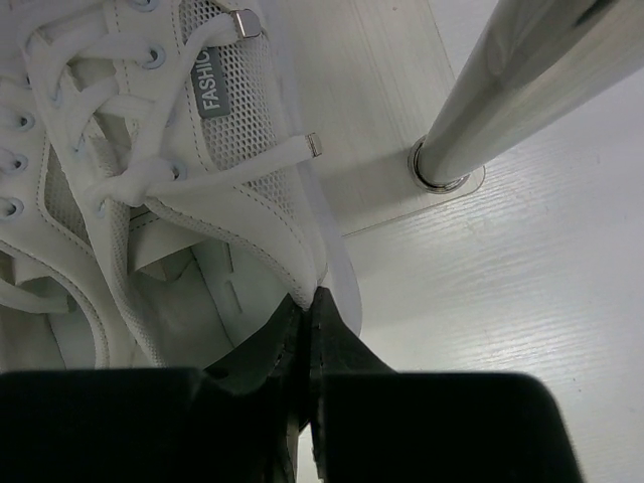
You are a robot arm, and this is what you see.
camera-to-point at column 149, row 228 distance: 5.2 inches
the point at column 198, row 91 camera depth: 4.8 inches
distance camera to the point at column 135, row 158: 4.6 inches
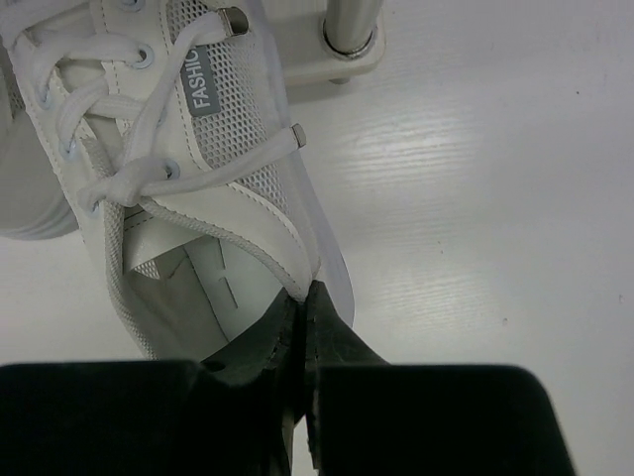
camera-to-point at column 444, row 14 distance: 10.5 inches
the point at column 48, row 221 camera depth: 7.5 inches
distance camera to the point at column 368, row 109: 10.9 inches
